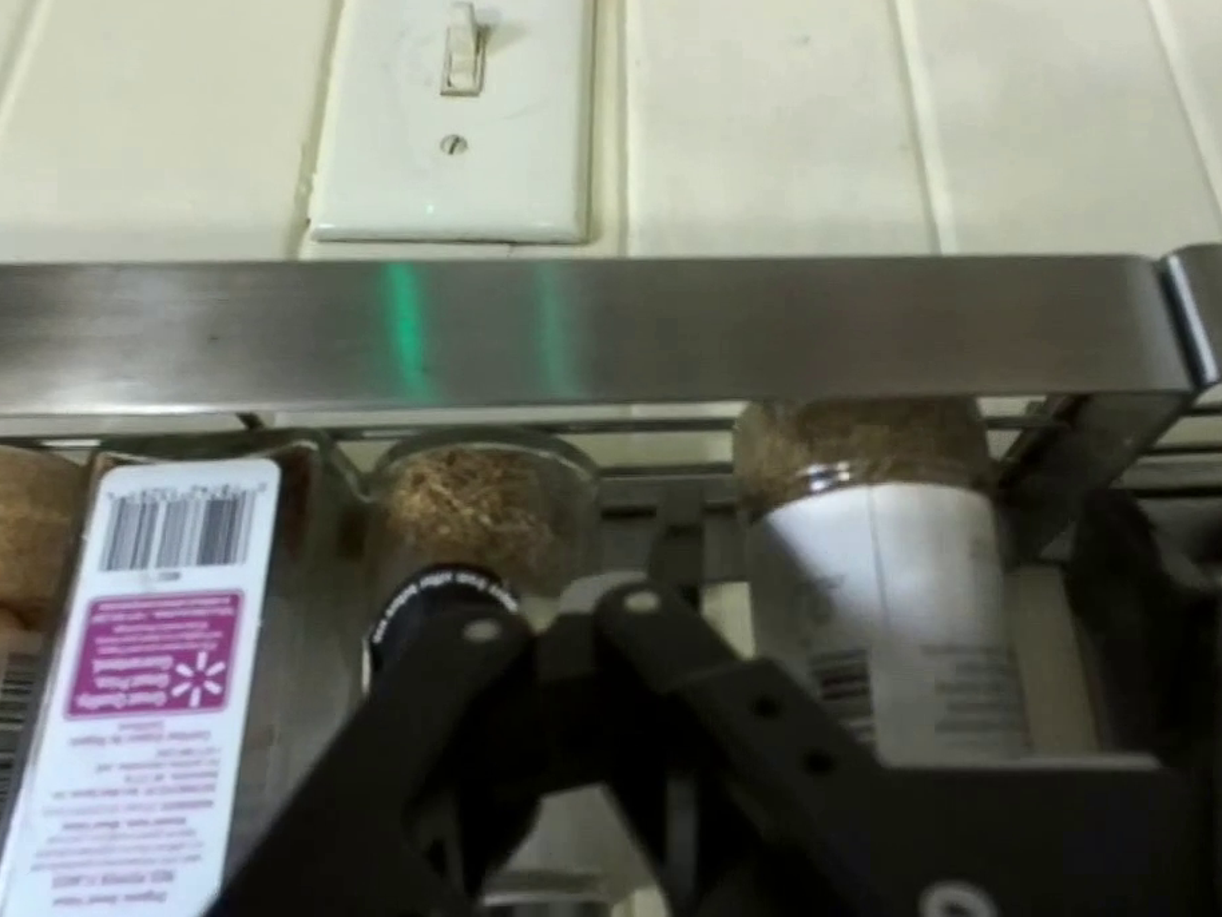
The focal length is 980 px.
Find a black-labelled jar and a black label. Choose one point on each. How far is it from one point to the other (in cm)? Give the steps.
Black-labelled jar: pixel (481, 487), depth ≈ 16.8 cm
Black label: pixel (435, 587), depth ≈ 15.8 cm
Difference across the image ≈ 1.7 cm
Depth difference = 16.8 − 15.8 = 1.0 cm
Distance = √(difference across the image² + depth difference²) = √(1.7² + 1.0²) = 2.0 cm
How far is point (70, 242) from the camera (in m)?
0.24
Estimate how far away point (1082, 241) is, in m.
0.26
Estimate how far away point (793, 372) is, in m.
0.14
